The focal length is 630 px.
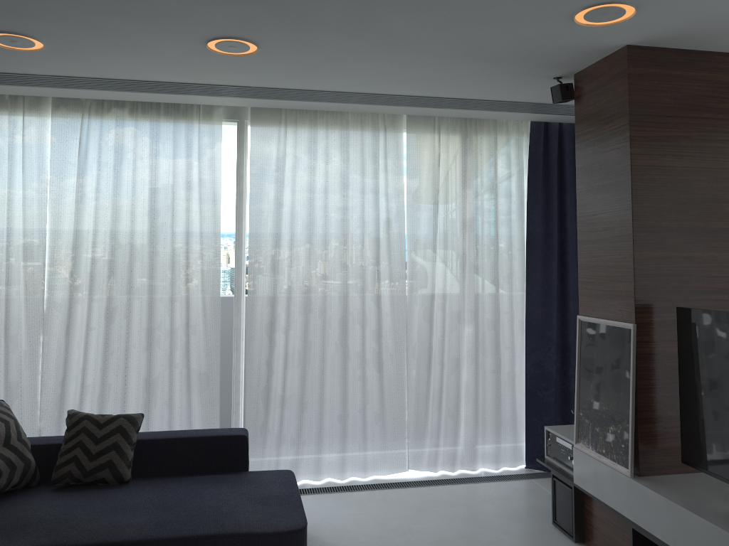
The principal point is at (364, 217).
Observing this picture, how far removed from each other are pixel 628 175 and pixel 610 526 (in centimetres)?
174

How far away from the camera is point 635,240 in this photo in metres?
2.99

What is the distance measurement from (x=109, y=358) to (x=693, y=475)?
341cm

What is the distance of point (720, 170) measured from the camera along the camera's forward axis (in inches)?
122

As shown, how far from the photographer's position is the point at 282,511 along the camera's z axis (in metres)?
3.03

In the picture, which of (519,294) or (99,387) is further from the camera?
(519,294)

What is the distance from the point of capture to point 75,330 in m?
4.08

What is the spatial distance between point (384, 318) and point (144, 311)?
163cm

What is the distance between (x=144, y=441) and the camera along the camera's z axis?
3.51m

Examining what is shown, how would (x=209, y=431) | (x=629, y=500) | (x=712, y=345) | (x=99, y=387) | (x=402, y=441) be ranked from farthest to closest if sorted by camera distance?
(x=402, y=441)
(x=99, y=387)
(x=209, y=431)
(x=629, y=500)
(x=712, y=345)

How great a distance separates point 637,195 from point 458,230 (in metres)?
1.71

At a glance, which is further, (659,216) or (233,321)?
(233,321)

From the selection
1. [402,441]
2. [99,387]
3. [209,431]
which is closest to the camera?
[209,431]

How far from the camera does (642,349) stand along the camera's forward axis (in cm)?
296

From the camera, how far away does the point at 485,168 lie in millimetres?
4690

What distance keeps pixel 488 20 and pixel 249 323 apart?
99.8 inches

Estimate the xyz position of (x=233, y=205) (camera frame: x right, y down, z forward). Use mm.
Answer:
(-923, -79, 4443)

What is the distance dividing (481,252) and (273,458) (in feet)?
6.77

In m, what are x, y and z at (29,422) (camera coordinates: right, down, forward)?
(-2.13, 1.31, 3.99)

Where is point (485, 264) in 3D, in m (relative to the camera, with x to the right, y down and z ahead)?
(0.89, 0.35, 4.65)

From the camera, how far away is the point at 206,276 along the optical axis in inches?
168

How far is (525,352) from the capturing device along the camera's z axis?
4.61 m

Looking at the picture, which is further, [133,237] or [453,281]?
[453,281]
